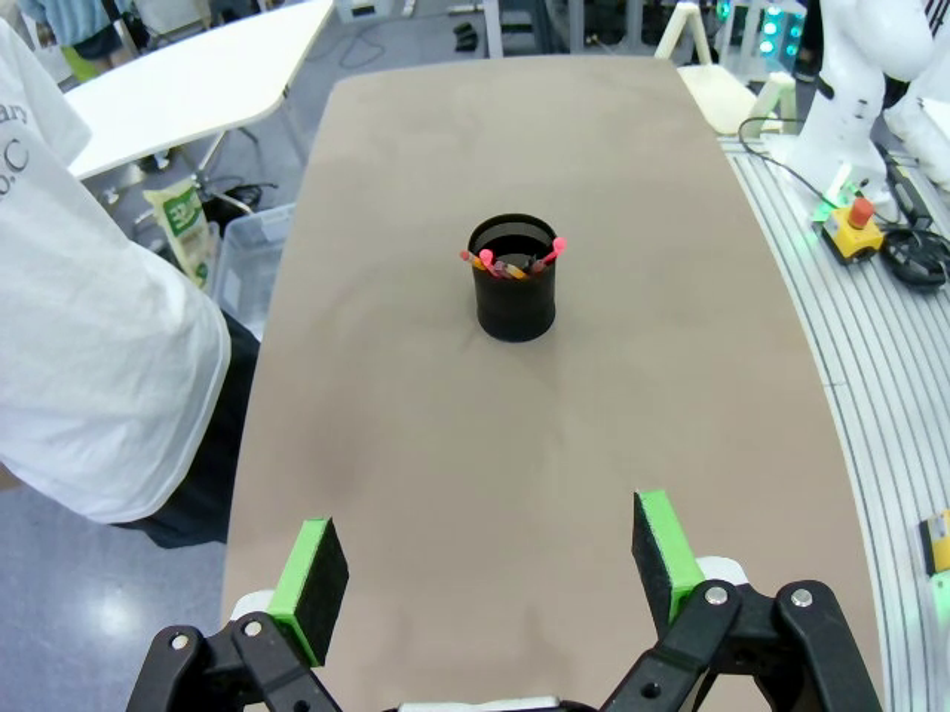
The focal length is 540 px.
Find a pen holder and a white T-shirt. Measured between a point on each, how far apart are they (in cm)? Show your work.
Pen holder: at (515, 307), depth ≈ 49.1 cm
White T-shirt: at (116, 349), depth ≈ 49.8 cm
Gap in the image plane ≈ 43.5 cm
Depth gap = 49.8 − 49.1 = 0.7 cm
Distance = √(gap in the image plane² + depth gap²) = √(43.5² + 0.7²) = 43.5 cm
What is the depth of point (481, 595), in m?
0.42
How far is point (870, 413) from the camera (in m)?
0.60
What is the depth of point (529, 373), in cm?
52.2
